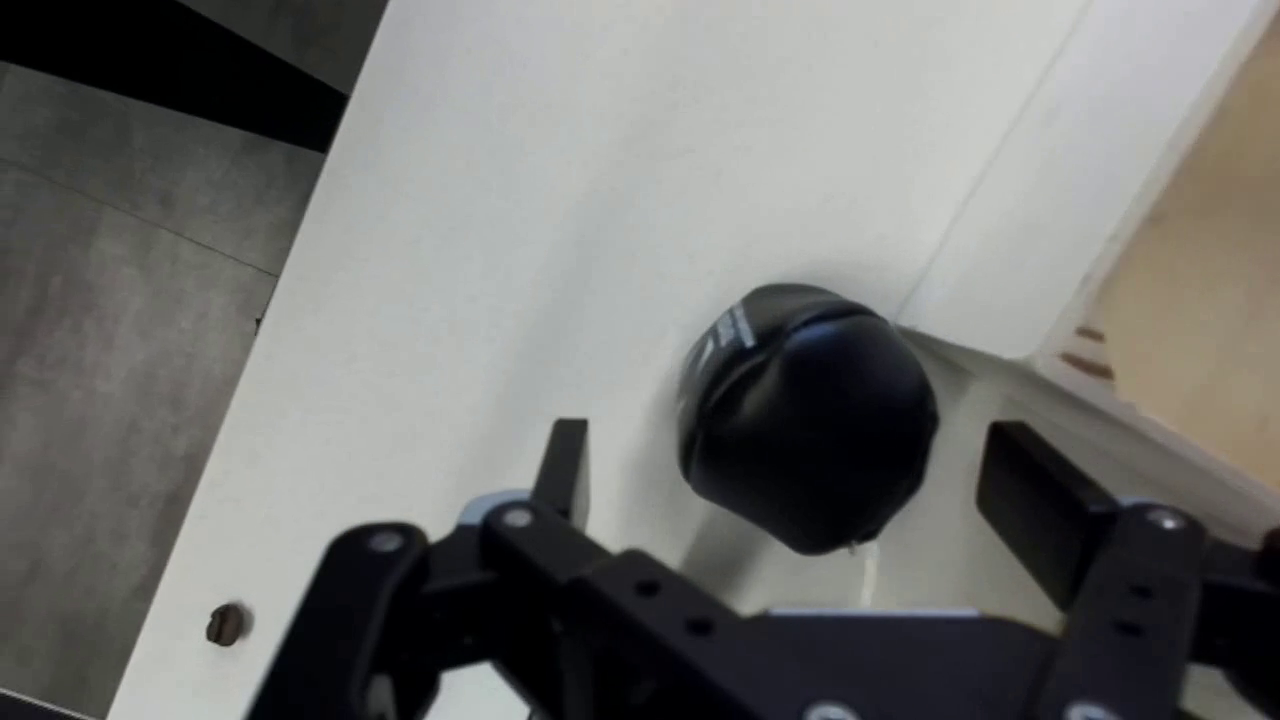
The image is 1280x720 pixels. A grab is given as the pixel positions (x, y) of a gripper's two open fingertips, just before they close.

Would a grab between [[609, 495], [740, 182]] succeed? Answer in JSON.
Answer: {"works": false, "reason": "slips"}

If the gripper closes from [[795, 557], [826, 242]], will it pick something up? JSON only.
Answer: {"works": true}

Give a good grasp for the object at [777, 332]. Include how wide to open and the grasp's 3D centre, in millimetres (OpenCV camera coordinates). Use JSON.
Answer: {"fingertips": [[735, 530], [832, 263]], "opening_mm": 70, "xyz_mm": [34, 9, 179]}

